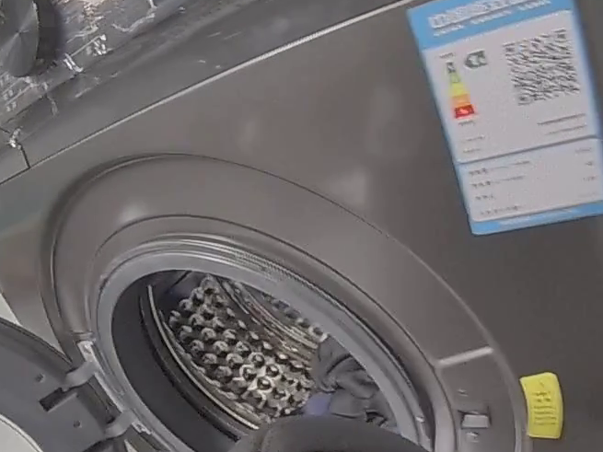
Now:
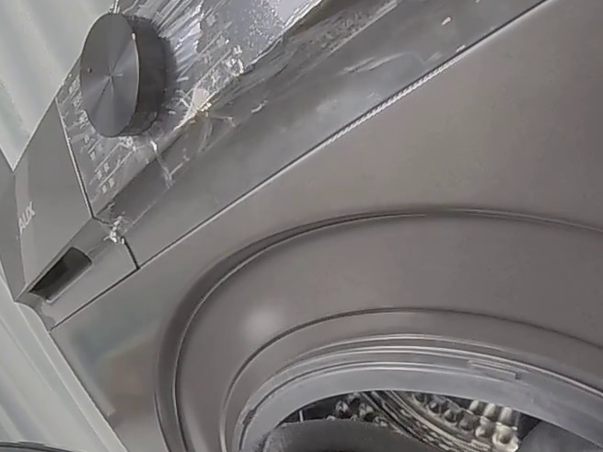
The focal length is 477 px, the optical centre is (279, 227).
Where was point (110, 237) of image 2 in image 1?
[10, 142]
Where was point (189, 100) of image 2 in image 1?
[71, 61]
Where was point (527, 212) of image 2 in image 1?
[266, 169]
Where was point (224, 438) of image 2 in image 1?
[87, 302]
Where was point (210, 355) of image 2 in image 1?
[79, 237]
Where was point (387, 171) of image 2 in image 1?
[187, 130]
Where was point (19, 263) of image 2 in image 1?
out of view
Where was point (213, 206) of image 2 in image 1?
[83, 133]
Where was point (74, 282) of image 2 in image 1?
out of view
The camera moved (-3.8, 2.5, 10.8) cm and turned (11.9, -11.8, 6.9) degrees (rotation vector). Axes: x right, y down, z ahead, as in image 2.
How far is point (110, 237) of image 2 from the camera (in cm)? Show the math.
Match in image 1: (10, 142)
Lens distortion: too large to triangulate
Depth ≈ 28.0 cm
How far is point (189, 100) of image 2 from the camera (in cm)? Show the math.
Match in image 1: (71, 61)
Lens distortion: too large to triangulate
Depth ≈ 20.1 cm
